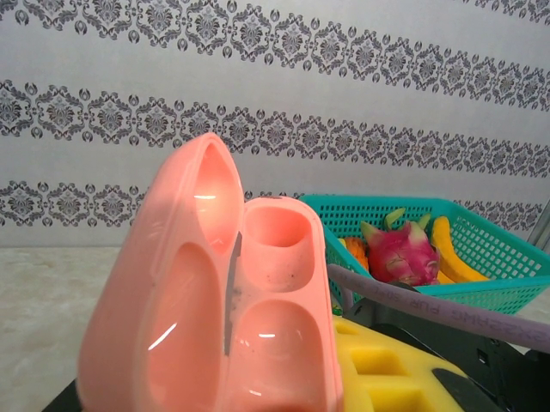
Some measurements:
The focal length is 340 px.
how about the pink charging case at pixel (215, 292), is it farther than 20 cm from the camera No.
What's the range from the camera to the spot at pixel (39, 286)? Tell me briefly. The depth is 43.4 cm.
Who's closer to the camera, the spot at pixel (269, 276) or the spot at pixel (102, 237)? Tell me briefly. It's the spot at pixel (269, 276).
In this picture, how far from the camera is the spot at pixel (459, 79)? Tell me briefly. Depth: 57.5 cm.
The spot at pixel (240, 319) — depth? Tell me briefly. I'd estimate 6.4 cm.
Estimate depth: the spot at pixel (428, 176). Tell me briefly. It's 65.0 cm away.
